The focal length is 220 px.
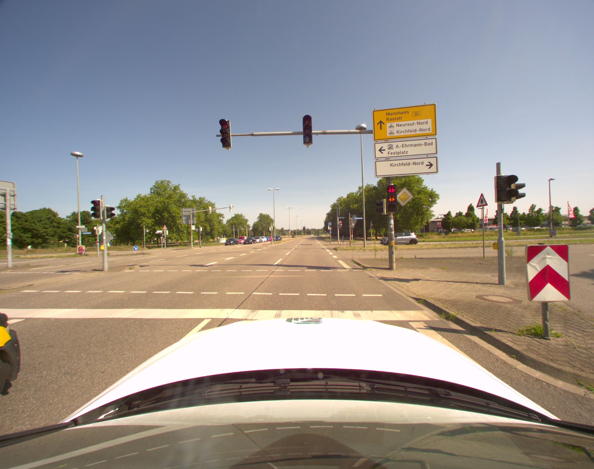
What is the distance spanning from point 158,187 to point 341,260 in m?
55.5

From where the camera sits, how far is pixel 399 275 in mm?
8100

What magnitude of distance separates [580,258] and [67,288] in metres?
22.4

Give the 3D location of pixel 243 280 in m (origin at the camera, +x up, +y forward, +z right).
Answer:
(-1.59, 7.55, -1.97)

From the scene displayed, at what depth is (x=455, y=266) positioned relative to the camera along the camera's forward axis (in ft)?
30.7

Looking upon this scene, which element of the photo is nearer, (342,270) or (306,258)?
(342,270)

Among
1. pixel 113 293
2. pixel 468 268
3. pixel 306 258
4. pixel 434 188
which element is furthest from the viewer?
pixel 434 188

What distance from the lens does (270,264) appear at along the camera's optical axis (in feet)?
38.2

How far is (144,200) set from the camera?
51.3m

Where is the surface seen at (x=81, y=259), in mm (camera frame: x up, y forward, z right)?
(-2579, 21877, -21628)

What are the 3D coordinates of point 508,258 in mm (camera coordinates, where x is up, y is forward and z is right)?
(-1319, 11845, 11031)

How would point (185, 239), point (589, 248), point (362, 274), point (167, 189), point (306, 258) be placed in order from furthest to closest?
point (167, 189) → point (185, 239) → point (589, 248) → point (306, 258) → point (362, 274)

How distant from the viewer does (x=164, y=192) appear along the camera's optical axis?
183 ft

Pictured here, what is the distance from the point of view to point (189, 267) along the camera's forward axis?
11.1m

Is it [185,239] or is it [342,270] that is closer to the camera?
[342,270]

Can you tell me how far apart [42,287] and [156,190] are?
2148 inches

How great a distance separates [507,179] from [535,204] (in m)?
93.3

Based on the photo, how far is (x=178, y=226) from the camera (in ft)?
166

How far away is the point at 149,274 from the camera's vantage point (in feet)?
30.3

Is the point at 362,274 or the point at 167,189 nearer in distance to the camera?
the point at 362,274

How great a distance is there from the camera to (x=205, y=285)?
6.87 m

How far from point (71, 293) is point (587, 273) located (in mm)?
16848

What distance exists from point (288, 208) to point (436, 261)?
61.9m
